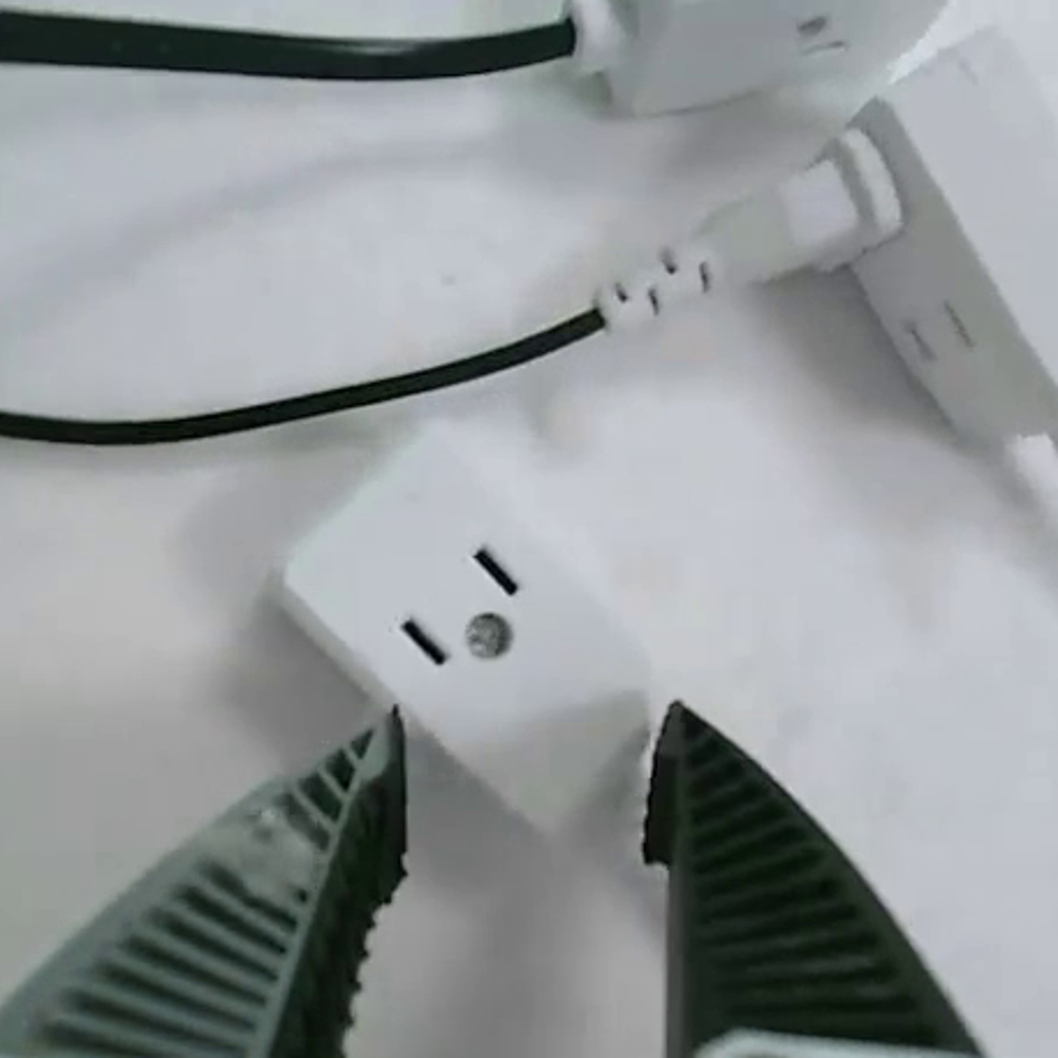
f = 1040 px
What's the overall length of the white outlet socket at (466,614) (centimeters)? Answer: 5.0
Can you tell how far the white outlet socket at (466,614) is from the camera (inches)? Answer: 5.3
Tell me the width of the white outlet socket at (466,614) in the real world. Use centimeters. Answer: 2.8
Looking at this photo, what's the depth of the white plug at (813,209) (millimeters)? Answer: 147
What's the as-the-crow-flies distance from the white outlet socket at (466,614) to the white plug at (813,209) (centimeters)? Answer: 7.5
